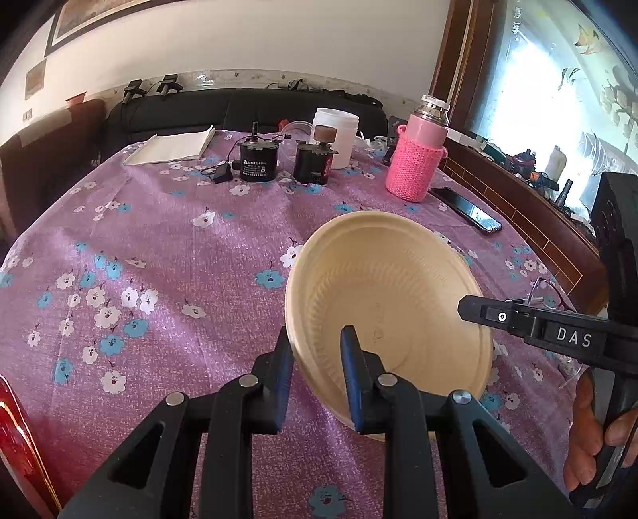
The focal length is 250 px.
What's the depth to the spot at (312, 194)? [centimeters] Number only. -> 33.2
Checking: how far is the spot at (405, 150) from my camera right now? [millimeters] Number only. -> 346
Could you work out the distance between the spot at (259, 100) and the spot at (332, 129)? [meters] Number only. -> 1.141
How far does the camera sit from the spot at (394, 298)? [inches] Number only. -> 6.9
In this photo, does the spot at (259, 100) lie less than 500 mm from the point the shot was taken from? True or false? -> false
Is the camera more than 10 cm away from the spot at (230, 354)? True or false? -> true
